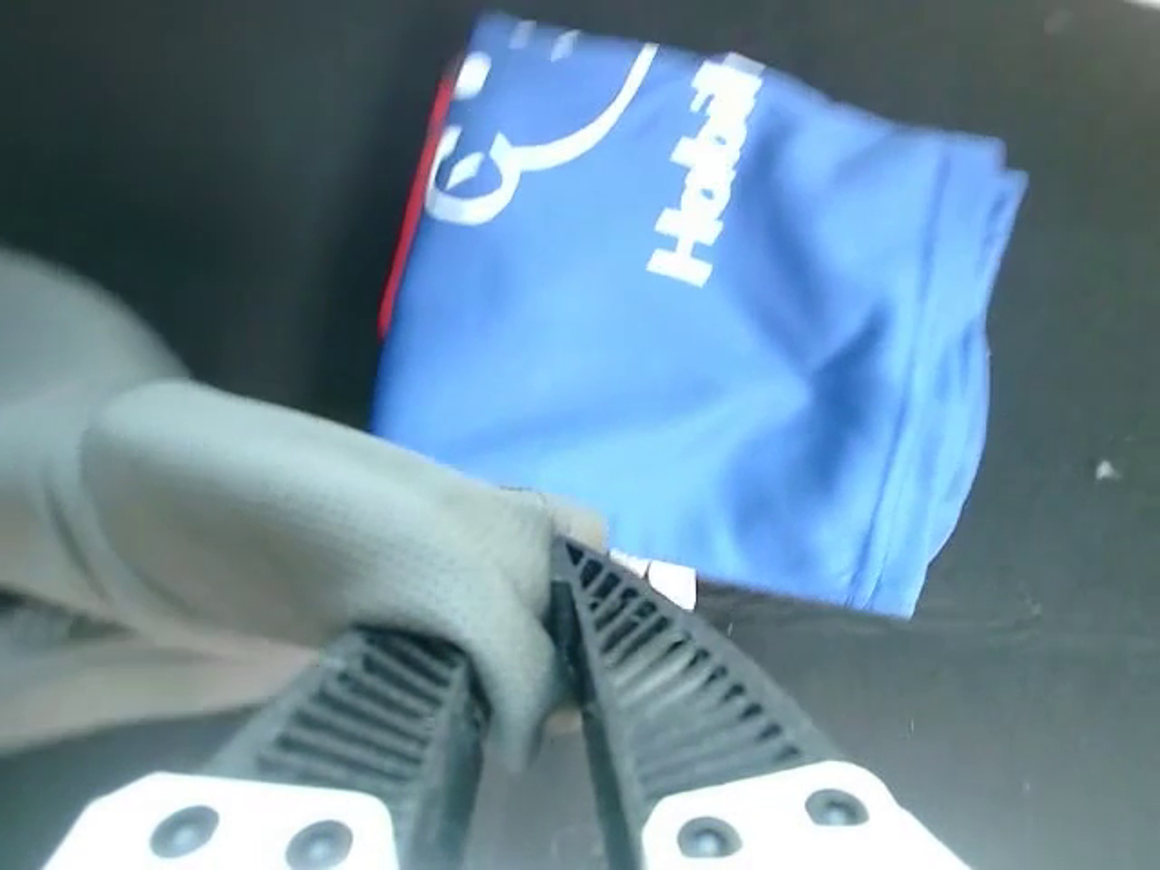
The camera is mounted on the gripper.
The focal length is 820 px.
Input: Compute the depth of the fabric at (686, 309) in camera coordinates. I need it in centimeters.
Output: Approximately 24.8 cm.
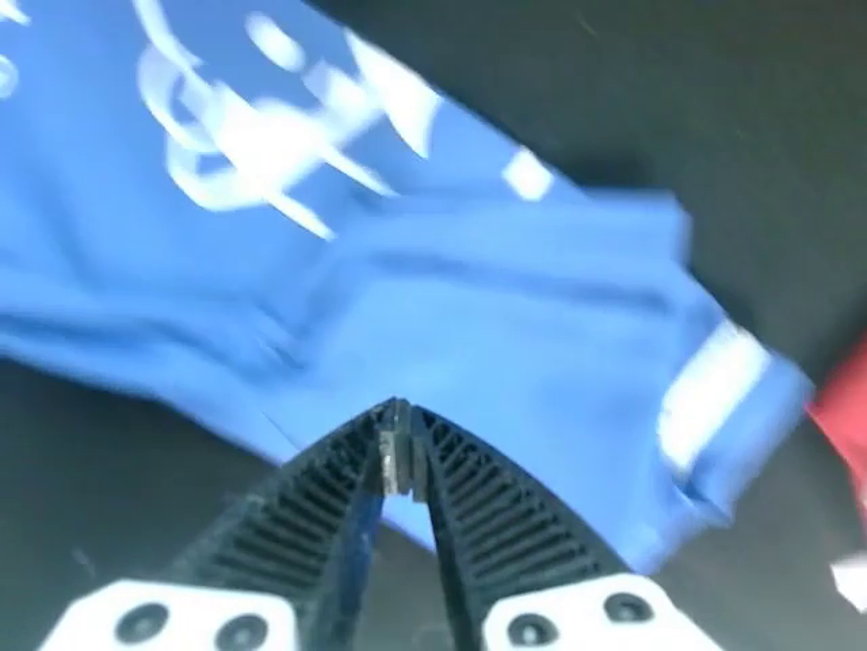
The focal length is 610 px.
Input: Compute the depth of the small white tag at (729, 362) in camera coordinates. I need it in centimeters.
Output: Approximately 20.8 cm.
